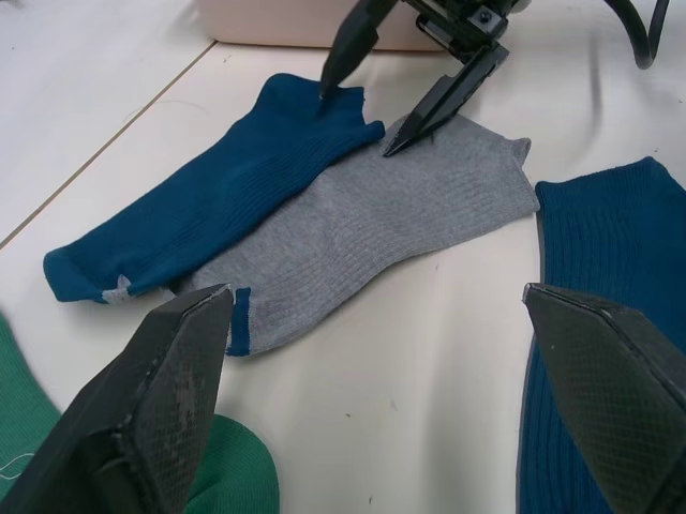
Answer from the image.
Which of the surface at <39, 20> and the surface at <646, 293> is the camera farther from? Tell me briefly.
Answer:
The farther one is the surface at <39, 20>.
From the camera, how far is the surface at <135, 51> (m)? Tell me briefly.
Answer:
Roughly 0.352 meters from the viewpoint.
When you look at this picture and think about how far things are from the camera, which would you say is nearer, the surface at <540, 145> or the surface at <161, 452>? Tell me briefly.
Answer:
The surface at <161, 452> is closer.
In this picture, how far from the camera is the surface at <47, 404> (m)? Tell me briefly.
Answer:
The camera is 0.173 meters from the surface at <47, 404>.
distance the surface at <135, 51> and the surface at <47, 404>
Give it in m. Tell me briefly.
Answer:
Roughly 0.299 meters in a straight line.
